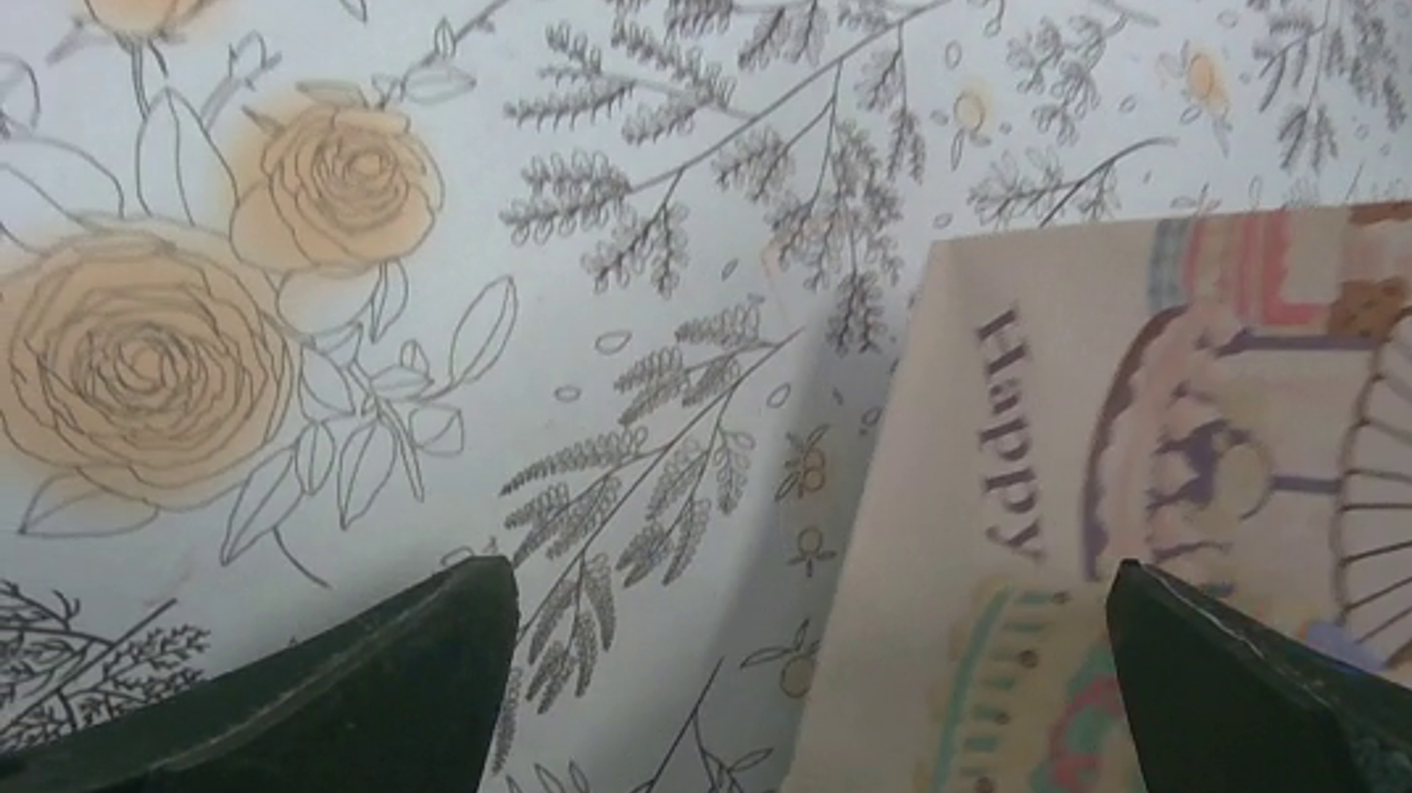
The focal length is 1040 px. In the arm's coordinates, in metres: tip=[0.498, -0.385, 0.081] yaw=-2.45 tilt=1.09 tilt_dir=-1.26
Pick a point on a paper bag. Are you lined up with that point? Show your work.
Paper bag: at (1389, 425)
Going straight down, the gripper lands at: (646, 576)
Error right in the image ≈ 0.055 m
Error up in the image ≈ 0.022 m
Image right, in the arm's axes = (cos(yaw), sin(yaw)) = (cos(-2.45), sin(-2.45)) = (-0.770, -0.638)
Image up, in the arm's axes = (-sin(yaw), cos(yaw)) = (0.638, -0.770)
Move = error right × image right + error up × image up = 0.055 × (-0.770, -0.638) + 0.022 × (0.638, -0.770) = (-0.028, -0.052) m
New position = tip + move = (0.498, -0.385) + (-0.028, -0.052) = (0.470, -0.437) m
Length of the move = √((-0.028)² + (-0.052)²) = 0.059 m
Lined up (within 0.02 m)? 0.059 ≥ 0.02, so no
